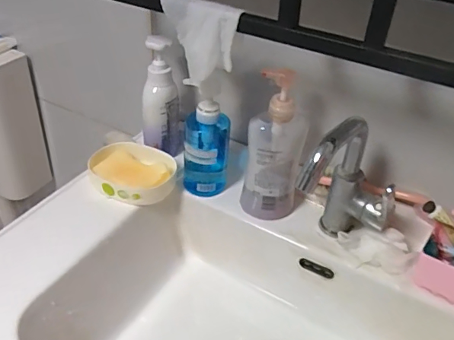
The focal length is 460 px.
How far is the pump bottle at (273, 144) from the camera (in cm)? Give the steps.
Endpoints: (289, 70), (261, 220)
True size: about 22.2 cm
Size in pixels = sqrt((289 - 261)^2 + (220 - 70)^2) = 153 px
Distance = focal length * true size / size in pixels = 460 * 22.2 / 153 = 66.7 cm
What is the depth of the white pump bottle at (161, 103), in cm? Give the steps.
Endpoints: (158, 35), (163, 151)
True size: about 19.4 cm
Size in pixels = sqrt((163 - 158)^2 + (151 - 35)^2) = 116 px
Distance = focal length * true size / size in pixels = 460 * 19.4 / 116 = 76.9 cm
